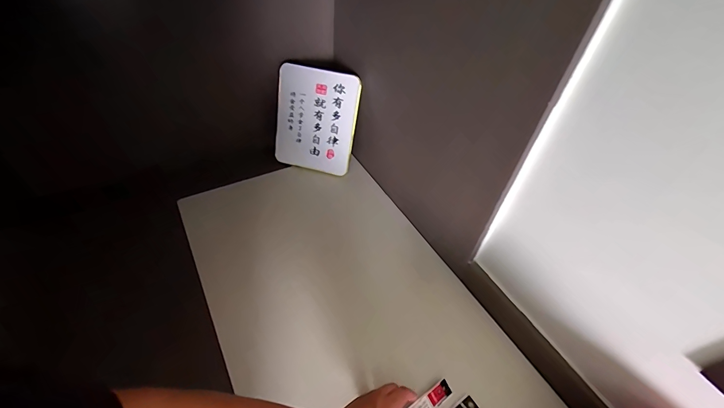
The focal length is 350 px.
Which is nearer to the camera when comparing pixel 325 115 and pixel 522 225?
pixel 522 225

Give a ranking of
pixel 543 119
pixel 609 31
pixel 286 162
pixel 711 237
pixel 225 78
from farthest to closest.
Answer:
pixel 286 162 > pixel 225 78 > pixel 711 237 > pixel 543 119 > pixel 609 31

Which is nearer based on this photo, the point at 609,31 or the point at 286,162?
the point at 609,31

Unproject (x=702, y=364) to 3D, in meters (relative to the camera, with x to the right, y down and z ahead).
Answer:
(0.374, 0.177, 0.380)

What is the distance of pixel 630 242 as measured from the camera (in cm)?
55.9

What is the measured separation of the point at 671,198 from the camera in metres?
0.532

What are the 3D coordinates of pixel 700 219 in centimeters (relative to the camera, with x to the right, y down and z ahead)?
(51.4, 2.4, 52.5)

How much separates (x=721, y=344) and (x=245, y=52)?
864 mm

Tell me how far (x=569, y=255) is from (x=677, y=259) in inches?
5.90

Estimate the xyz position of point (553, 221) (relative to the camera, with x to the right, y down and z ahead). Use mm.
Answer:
(320, 30, 577)

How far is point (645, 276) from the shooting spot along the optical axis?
0.554m

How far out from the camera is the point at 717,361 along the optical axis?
0.370 meters

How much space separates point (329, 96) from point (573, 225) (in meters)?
0.549

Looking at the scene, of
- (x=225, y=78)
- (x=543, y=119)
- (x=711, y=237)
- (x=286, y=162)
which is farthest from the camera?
(x=286, y=162)

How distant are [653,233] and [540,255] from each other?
16.8cm

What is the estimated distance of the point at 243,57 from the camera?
74.7cm

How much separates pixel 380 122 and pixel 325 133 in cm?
13.4

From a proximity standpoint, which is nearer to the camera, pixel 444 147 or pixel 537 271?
pixel 537 271

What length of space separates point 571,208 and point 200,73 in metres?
0.762

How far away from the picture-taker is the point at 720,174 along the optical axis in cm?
50.8

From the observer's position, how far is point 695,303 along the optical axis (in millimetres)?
529

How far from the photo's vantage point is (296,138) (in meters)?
0.842

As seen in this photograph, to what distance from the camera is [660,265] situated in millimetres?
548
